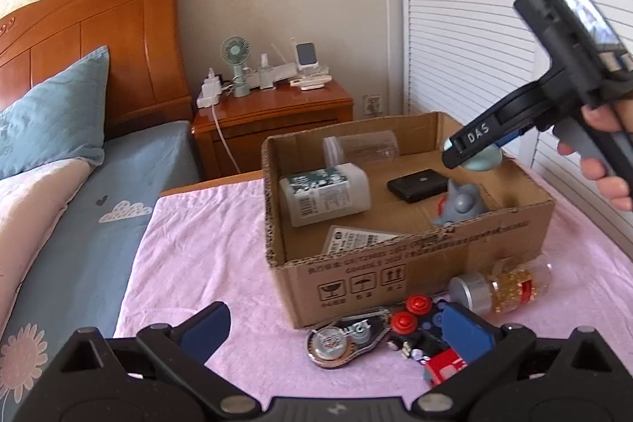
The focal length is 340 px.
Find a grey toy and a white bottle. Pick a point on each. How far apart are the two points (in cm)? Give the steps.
Grey toy: pixel (459, 204), depth ≈ 27.9 cm
White bottle: pixel (324, 198), depth ≈ 32.5 cm
Difference across the image ≈ 12.0 cm
Depth difference = 32.5 - 27.9 = 4.6 cm
Distance = √(difference across the image² + depth difference²) = √(12.0² + 4.6²) = 12.9 cm
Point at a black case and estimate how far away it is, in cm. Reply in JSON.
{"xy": [417, 186], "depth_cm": 37.7}
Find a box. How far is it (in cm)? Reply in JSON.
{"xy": [408, 275], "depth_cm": 25.7}
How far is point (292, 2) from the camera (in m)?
1.038
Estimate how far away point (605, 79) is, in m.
0.119
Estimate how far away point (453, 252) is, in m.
0.254
